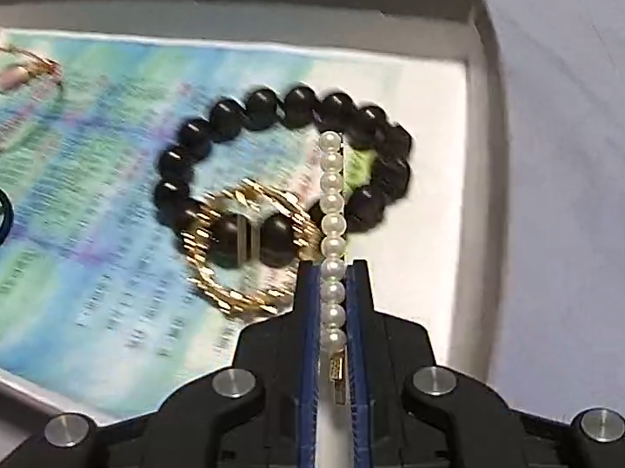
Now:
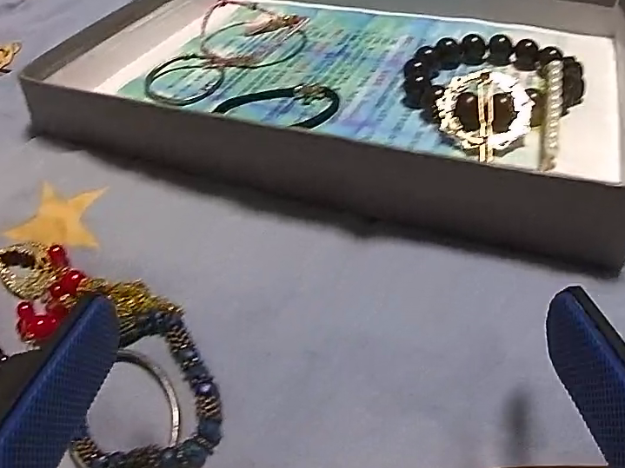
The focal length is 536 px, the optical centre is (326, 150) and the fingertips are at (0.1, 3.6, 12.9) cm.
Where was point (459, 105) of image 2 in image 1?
[216, 235]
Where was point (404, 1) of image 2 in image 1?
[189, 25]
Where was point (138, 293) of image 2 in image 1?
out of view
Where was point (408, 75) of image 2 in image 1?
[162, 175]
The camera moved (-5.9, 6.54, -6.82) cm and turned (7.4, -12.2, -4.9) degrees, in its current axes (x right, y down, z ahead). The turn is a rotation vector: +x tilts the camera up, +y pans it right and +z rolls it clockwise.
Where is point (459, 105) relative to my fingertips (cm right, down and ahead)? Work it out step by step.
In image 1: (216, 235)
Lens distortion: small
With the camera's turn undone = (216, 235) rotated by (-7.4, 12.2, 4.9) degrees = (320, 300)
Disparity in y = 300 - 105 = 195 px
Pixels from centre = 300 - 150 = 150 px
Depth = (focal length × move down - pixels from centre × move ahead) / disparity = (536 × 6.54 - 150 × (-6.82)) / 195 = (3505.44 - (-1023)) / 195 = 4528.44 / 195 = 23.2 cm
Right of the camera ≈ 5.9 cm
Down from the camera ≈ -2.0 cm
From the fingertips = (right, down, depth) - fingertips = (5.9, -2.0, 23.2) - (0.1, 3.6, 12.9) = (5.8, -5.6, 10.3) cm
Would the fingertips close on that exact spot? no
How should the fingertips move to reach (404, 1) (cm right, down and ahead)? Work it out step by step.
In image 1: (189, 25)
Lens distortion: small
With the camera's turn undone = (189, 25) rotated by (-7.4, 12.2, 4.9) degrees = (315, 93)
Disparity in y = 93 - 1 = 92 px
Pixels from centre = 93 - 150 = -57 px
Depth = (focal length × move down - pixels from centre × move ahead) / disparity = (536 × 6.54 - (-57) × (-6.82)) / 92 = (3505.44 - 388.74) / 92 = 3116.7 / 92 = 33.9 cm
Right of the camera ≈ 5.1 cm
Down from the camera ≈ -9.8 cm
From the fingertips = (right, down, depth) - fingertips = (5.1, -9.8, 33.9) - (0.1, 3.6, 12.9) = (5.0, -13.4, 21.0) cm
Would the fingertips close on that exact spot? no
